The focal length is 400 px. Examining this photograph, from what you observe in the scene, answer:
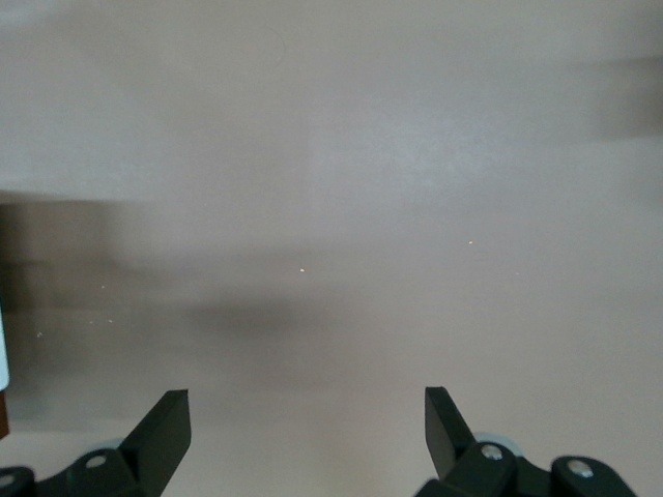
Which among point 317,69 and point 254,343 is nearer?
point 317,69

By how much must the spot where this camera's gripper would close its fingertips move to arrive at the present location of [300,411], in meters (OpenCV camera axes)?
(-0.041, 0.195, 0.465)

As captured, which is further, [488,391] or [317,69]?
[488,391]

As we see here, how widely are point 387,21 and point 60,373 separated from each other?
29.02 inches

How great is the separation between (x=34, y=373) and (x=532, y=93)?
874mm

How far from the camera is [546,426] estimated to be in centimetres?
60.7

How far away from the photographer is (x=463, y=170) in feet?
1.846

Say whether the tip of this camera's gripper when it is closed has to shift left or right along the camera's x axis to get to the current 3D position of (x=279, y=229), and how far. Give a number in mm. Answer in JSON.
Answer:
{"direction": "left", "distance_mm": 70}

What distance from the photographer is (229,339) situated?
0.620 metres

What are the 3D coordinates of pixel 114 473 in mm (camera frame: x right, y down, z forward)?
(-55, 56, 99)

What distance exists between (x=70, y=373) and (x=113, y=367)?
0.245 feet

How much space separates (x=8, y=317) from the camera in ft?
2.096

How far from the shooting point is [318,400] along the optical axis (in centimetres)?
62.5

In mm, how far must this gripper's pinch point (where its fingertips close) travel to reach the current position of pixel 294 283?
440

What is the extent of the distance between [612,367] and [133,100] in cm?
80.5

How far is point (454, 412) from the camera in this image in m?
0.132

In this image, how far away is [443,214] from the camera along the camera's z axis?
0.573m

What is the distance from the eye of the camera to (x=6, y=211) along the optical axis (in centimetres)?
61.4

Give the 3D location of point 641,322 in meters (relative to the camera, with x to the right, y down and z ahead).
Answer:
(0.446, 0.105, 0.575)

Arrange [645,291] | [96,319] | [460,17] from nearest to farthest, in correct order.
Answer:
1. [460,17]
2. [645,291]
3. [96,319]

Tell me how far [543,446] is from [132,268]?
27.18 inches

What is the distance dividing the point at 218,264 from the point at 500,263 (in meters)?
0.417

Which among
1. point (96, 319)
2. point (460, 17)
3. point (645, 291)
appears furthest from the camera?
point (96, 319)

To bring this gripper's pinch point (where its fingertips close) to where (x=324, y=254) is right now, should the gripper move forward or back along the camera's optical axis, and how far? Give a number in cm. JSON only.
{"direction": "forward", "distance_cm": 42.8}

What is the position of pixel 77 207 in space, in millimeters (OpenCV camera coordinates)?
(-392, -65, 606)

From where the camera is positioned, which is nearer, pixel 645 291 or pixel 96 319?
pixel 645 291

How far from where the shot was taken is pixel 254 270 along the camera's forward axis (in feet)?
1.976
